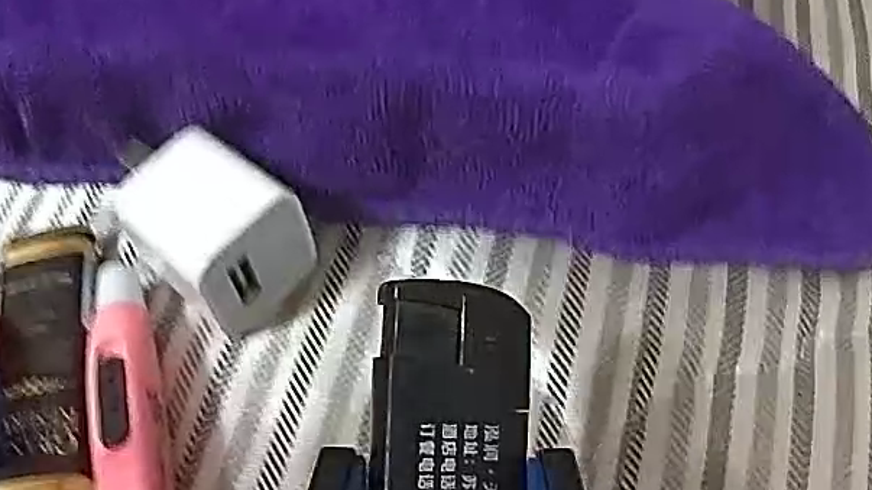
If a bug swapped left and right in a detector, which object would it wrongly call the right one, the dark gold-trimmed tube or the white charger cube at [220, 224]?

The dark gold-trimmed tube

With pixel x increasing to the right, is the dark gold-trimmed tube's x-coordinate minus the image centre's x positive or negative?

Negative

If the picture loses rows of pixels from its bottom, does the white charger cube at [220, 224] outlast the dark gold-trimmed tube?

Yes

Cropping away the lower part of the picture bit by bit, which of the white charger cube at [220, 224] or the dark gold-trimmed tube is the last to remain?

The white charger cube

